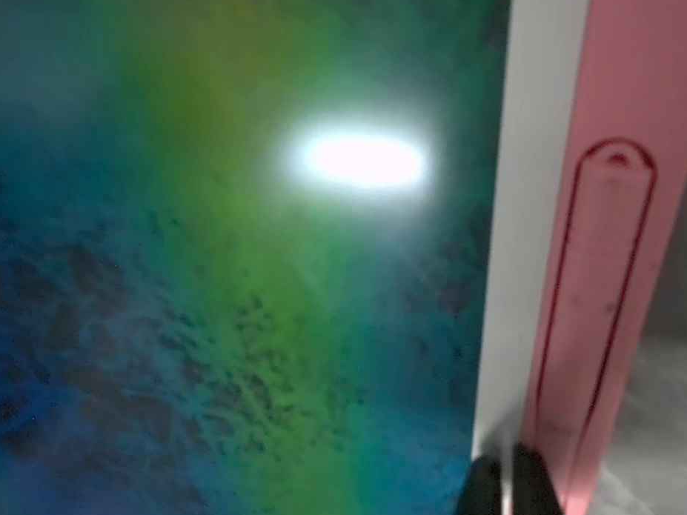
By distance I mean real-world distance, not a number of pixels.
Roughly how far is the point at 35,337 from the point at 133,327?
23 mm

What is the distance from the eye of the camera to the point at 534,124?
0.060 metres

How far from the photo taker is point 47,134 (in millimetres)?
86

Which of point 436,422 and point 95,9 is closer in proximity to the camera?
point 95,9

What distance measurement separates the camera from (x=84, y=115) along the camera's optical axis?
8.2 cm

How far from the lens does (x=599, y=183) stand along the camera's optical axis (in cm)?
6.1

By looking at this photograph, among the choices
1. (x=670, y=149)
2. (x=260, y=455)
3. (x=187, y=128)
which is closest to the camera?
(x=670, y=149)

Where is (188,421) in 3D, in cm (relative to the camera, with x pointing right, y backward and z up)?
(-3.0, -12.0, -3.1)

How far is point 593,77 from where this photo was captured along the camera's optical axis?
54mm

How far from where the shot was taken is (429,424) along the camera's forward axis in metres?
0.098

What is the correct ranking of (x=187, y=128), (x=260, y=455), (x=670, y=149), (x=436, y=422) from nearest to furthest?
(x=670, y=149), (x=187, y=128), (x=436, y=422), (x=260, y=455)

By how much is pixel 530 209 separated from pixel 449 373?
3.5 centimetres

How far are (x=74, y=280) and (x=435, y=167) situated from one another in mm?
70

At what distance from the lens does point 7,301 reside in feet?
0.374

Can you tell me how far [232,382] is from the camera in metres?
0.109

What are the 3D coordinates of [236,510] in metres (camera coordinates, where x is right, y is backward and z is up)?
(-0.023, -0.136, -0.056)

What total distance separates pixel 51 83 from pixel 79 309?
0.043 m

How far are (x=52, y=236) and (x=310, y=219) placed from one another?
0.047 m

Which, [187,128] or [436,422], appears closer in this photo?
[187,128]

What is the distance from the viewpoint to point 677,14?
0.154ft

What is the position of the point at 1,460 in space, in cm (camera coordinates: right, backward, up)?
(-7.9, -15.3, -4.5)

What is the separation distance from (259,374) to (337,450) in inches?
0.90
